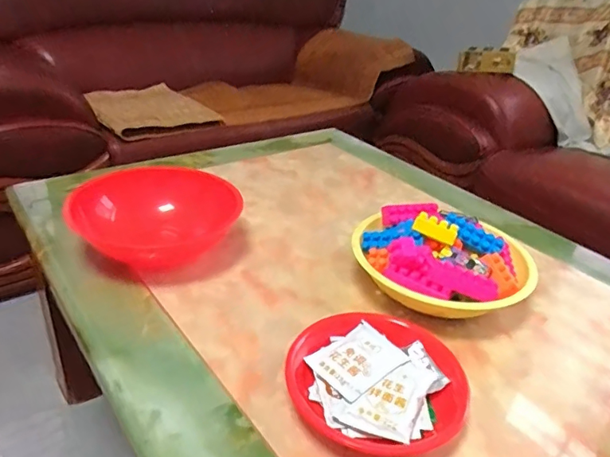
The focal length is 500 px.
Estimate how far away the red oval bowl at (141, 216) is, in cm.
77.6
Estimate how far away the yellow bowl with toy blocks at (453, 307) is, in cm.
72.0
